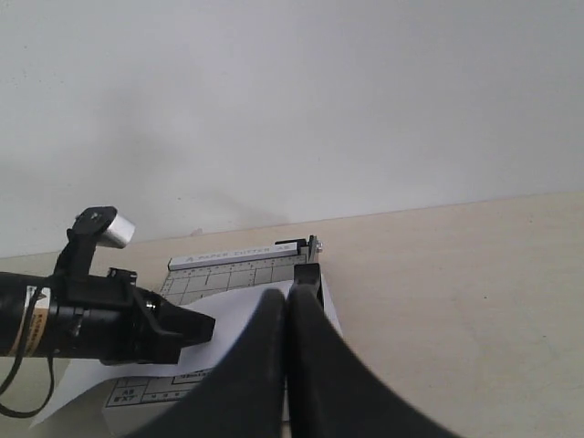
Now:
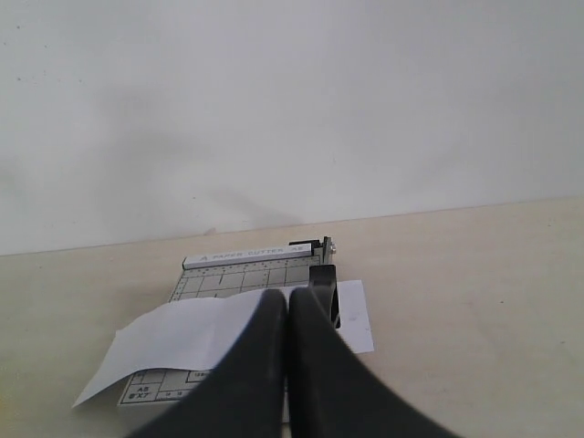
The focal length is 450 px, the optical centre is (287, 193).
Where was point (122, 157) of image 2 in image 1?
[106, 158]
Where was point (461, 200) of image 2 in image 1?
[444, 197]
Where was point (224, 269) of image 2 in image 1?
[209, 270]
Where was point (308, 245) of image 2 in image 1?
[294, 244]
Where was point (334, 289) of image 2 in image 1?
[318, 288]
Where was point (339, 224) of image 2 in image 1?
[325, 223]
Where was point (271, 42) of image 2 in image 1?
[255, 42]
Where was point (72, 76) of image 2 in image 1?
[53, 76]
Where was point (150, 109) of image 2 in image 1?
[133, 110]
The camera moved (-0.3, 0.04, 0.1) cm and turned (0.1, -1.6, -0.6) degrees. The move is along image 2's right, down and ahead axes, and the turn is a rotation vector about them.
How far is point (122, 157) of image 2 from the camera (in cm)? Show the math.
In image 1: (106, 158)
Lens distortion: small
Without the rotation = (106, 158) rotated by (-0.1, 1.6, 0.6) degrees = (121, 157)
Disparity in x = 121 − 122 = -1 px, too small to triangulate
Estimated depth ≈ 68.9 cm
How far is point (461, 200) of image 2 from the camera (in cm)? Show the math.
In image 1: (444, 197)
Lens distortion: small
Without the rotation = (444, 197) rotated by (-0.1, 1.6, 0.6) degrees = (458, 200)
Disparity in x = 458 − 461 = -3 px, too small to triangulate
Estimated depth ≈ 66.8 cm
